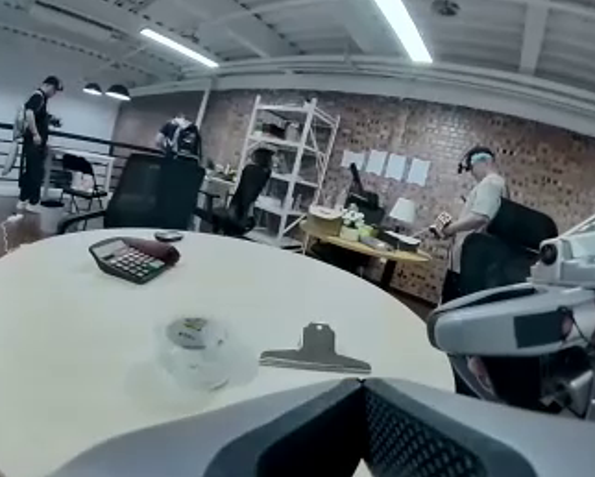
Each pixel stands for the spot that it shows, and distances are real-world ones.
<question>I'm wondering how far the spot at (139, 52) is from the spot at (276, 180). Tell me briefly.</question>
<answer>About 3.6 metres.</answer>
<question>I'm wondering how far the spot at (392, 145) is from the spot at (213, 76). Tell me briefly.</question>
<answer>About 3.3 metres.</answer>
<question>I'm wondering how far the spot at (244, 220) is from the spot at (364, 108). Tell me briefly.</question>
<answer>About 2.0 metres.</answer>
